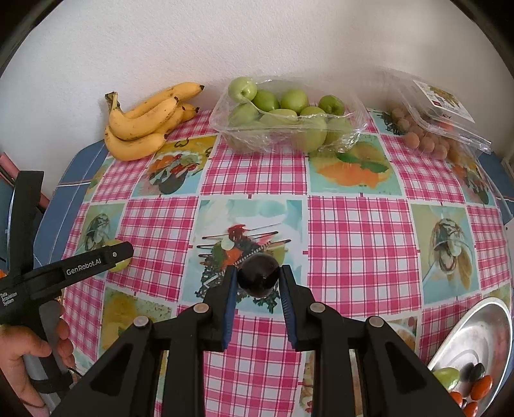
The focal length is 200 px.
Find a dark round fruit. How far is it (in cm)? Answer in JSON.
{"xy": [259, 271], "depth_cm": 10.9}
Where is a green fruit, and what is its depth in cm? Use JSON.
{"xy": [265, 100], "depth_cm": 24.8}
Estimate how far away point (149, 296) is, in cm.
18.0
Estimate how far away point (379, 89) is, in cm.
23.1
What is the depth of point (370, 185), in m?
0.19
